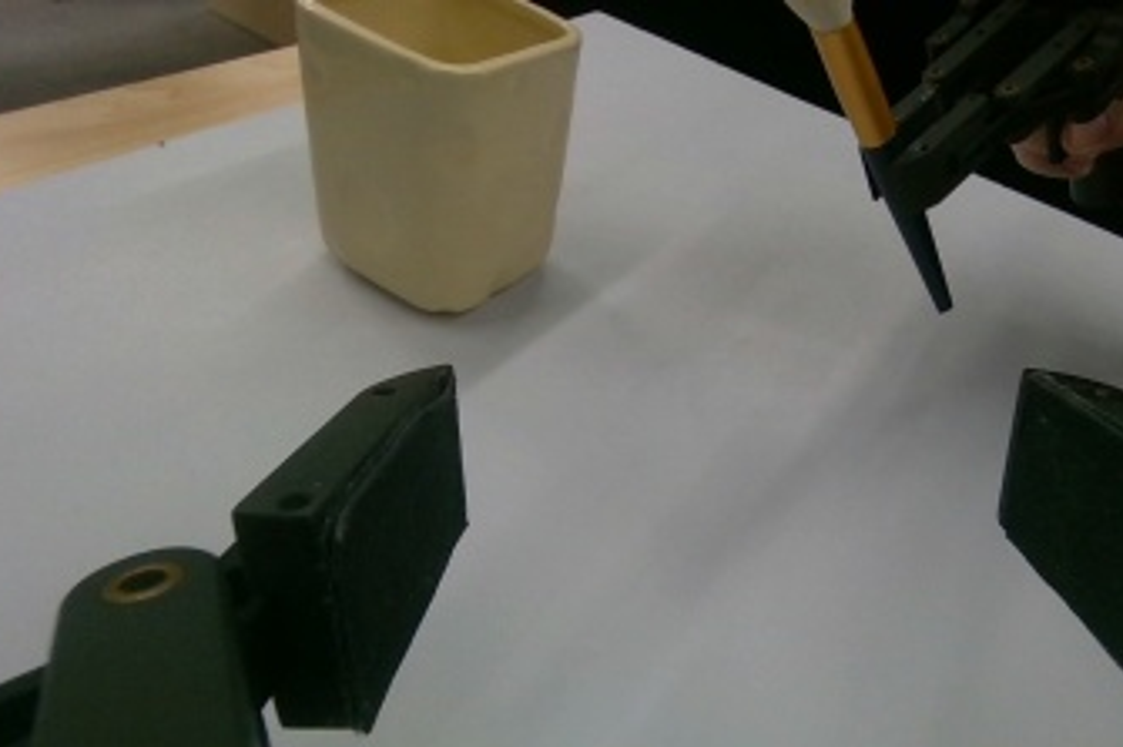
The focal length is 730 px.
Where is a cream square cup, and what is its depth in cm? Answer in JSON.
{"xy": [437, 75], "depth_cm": 23.9}
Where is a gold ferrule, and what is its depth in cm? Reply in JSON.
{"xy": [846, 58], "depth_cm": 20.9}
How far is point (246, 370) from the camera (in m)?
0.27
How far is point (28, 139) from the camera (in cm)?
37.4
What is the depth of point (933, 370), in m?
0.36
